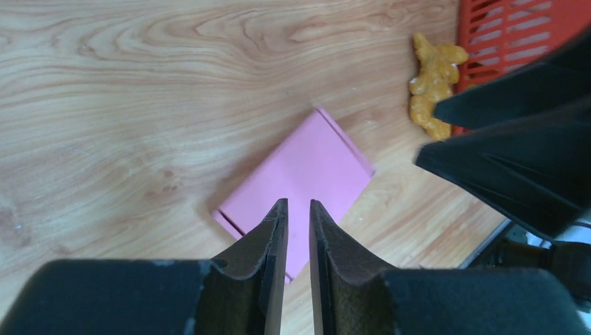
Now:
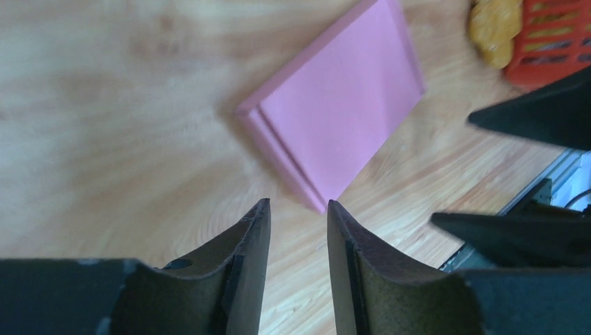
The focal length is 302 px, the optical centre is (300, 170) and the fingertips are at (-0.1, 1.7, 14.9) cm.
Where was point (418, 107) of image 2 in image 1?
[370, 185]
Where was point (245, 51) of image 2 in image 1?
[223, 176]
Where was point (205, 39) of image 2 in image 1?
[195, 176]
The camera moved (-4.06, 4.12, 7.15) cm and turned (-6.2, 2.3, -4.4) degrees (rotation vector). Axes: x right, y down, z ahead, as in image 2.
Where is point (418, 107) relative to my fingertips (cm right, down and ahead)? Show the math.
Same point in image 1: (370, 185)
Lens distortion: small
Without the rotation = (370, 185) rotated by (6.2, -2.3, 4.4) degrees = (357, 157)
Parallax in x = 357 - 418 = -61 px
Pixels from centre = 357 - 300 = 57 px
Depth = (focal length · move right - pixels from centre · move ahead) / parallax = (302 · (-4.06) - 57 · 7.15) / (-61) = (-1226.12 - 407.55) / (-61) = -1633.67 / (-61) = 26.8 cm
Right of the camera = (x - centre x) · depth / focal length = (418 - 300) · 26.8 / 302 = 10.5 cm
Down from the camera = (y - centre y) · depth / focal length = (107 - 170) · 26.8 / 302 = -5.6 cm
Offset = (right, down, depth) - fingertips = (10.5, -5.6, 26.8) - (-0.1, 1.7, 14.9) = (10.6, -7.3, 11.9) cm
Would the fingertips close on that exact spot? no
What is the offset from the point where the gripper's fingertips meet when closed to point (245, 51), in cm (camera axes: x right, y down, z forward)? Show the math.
Same point in image 1: (223, 176)
Lens distortion: small
Without the rotation = (223, 176) rotated by (6.2, -2.3, 4.4) degrees = (211, 137)
Parallax in y = 137 - 51 = 86 px
Pixels from centre = 137 - 170 = -33 px
Depth = (focal length · move down - pixels from centre · move ahead) / parallax = (302 · 4.12 - (-33) · 7.15) / 86 = (1244.24 - (-235.95)) / 86 = 1480.19 / 86 = 17.2 cm
Right of the camera = (x - centre x) · depth / focal length = (245 - 300) · 17.2 / 302 = -3.1 cm
Down from the camera = (y - centre y) · depth / focal length = (51 - 170) · 17.2 / 302 = -6.8 cm
Offset = (right, down, depth) - fingertips = (-3.1, -6.8, 17.2) - (-0.1, 1.7, 14.9) = (-3.0, -8.5, 2.3) cm
Would the fingertips close on that exact spot? no
